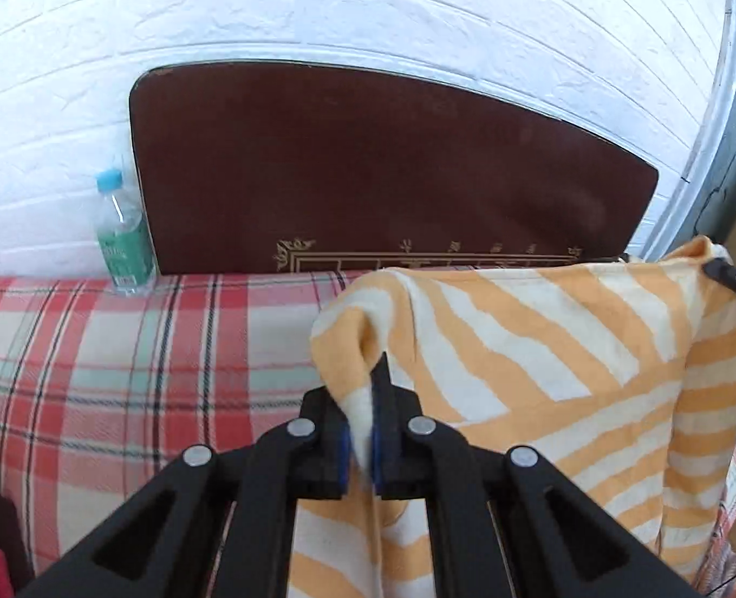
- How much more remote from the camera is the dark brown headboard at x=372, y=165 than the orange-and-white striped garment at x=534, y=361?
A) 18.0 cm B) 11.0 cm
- A
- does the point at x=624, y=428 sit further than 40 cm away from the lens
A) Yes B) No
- B
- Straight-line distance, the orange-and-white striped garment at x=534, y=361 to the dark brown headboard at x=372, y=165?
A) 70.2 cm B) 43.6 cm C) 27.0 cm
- C
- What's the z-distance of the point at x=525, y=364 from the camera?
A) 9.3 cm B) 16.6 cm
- B
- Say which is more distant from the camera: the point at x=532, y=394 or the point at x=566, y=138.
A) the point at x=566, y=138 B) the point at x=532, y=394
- A
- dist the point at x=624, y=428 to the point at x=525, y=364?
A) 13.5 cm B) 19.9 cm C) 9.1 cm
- C
